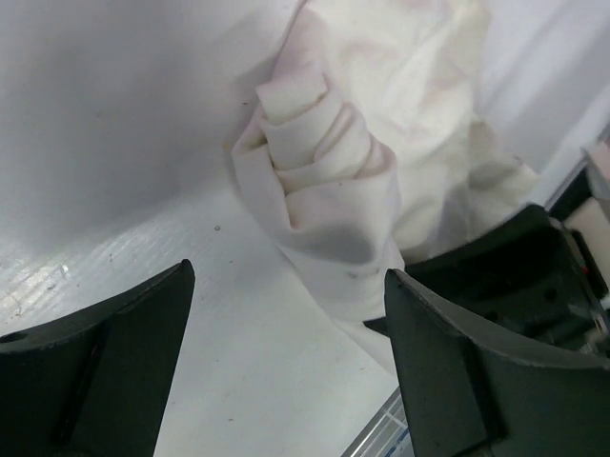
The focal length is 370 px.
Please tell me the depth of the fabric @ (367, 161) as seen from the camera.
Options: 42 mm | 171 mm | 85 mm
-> 171 mm
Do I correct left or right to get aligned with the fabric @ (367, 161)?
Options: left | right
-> right
